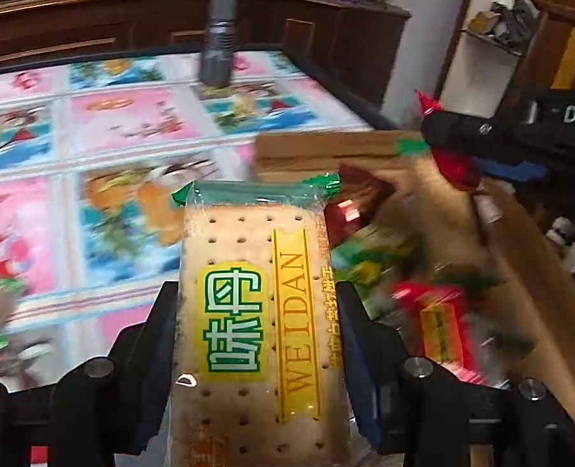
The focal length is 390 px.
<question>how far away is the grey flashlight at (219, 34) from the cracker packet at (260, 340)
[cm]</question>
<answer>41.4 cm</answer>
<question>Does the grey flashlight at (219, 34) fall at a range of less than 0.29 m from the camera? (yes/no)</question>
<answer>No</answer>
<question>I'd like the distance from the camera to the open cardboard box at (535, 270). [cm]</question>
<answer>26.5 cm</answer>
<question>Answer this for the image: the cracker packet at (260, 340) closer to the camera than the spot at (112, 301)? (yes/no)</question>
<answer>Yes</answer>
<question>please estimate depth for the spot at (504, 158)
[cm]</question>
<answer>13.9 cm</answer>
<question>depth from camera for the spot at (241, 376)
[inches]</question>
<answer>3.8 in</answer>
